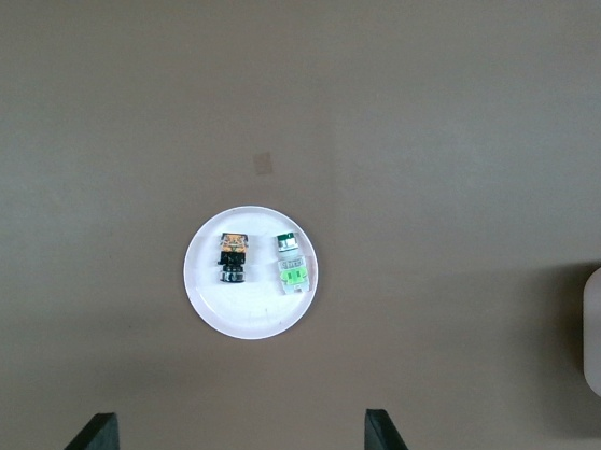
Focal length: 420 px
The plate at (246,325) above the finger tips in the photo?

Yes.

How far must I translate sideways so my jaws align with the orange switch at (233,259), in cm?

It's 4.1 centimeters left.

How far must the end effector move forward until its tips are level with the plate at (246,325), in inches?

16.8 inches along the approach axis.

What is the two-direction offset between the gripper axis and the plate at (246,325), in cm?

It's 2.5 centimeters left and 6.5 centimeters down in the gripper's frame.

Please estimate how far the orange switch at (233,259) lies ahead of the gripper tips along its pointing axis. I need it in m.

It's 0.407 meters.

